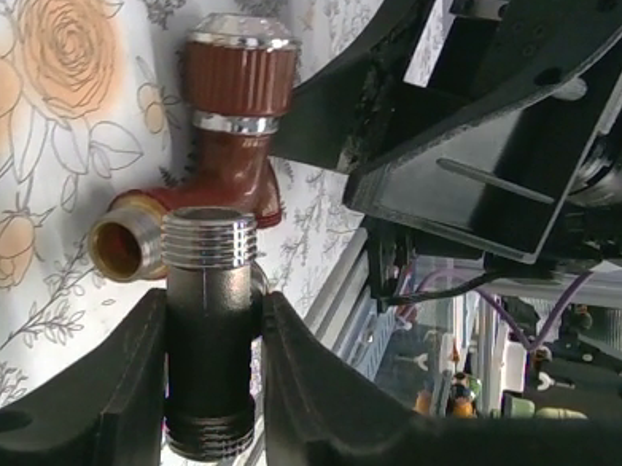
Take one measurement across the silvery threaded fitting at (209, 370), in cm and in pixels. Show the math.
True size ≈ 5.1 cm
Opposite edges: (209, 209), (209, 460)
Apparent size = 460 - 209 = 251 px
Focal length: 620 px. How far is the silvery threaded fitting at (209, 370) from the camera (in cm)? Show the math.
Distance from the camera = focal length · true size / apparent size = 620 · 5.1 / 251 = 12.6 cm
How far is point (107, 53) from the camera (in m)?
0.180
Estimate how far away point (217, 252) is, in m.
0.121
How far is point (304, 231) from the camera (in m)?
0.337
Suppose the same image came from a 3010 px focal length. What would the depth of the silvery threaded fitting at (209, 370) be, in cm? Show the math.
Distance from the camera = focal length · true size / apparent size = 3010 · 5.1 / 251 = 61.2 cm
